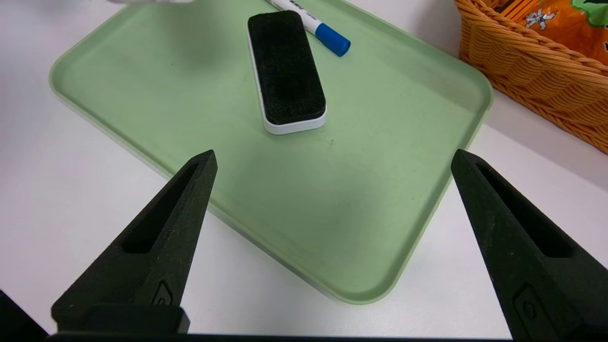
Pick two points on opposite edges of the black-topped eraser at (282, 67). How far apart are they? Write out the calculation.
Actual size ≈ 5.4 cm
Opposite edges: (256, 73), (314, 60)
Size in pixels = √((314 - 256)² + (73 - 60)²) = 59 px
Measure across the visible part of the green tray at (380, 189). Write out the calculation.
Actual size ≈ 38.6 cm
Opposite edges: (106, 21), (440, 202)
Size in pixels = √((440 - 106)² + (202 - 21)²) = 380 px
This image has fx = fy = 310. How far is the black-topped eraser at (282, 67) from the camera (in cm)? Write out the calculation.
Depth = focal length × actual size / size in pixels = 310 × 5.4 / 59 = 28.4 cm
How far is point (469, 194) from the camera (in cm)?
10.4
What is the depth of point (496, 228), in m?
0.087
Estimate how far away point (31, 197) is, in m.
0.268
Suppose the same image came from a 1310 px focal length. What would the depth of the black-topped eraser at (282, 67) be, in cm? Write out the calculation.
Depth = focal length × actual size / size in pixels = 1310 × 5.4 / 59 = 119.9 cm
